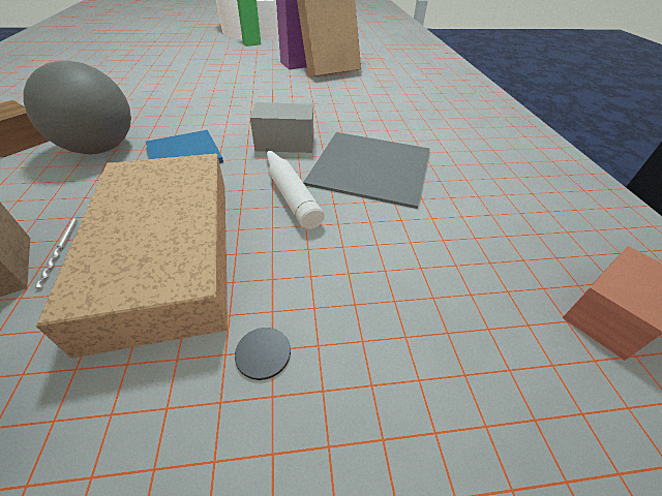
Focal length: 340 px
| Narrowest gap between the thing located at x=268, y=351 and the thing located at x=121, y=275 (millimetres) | 9 |
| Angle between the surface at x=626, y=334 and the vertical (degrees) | 0 |
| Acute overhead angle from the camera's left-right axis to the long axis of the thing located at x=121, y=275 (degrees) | 77 |
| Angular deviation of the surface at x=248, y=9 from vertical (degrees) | 0 |
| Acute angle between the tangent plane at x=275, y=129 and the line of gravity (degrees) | 0 |
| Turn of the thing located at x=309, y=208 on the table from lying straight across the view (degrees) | 65 |
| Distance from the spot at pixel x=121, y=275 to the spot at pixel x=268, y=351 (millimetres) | 75 |
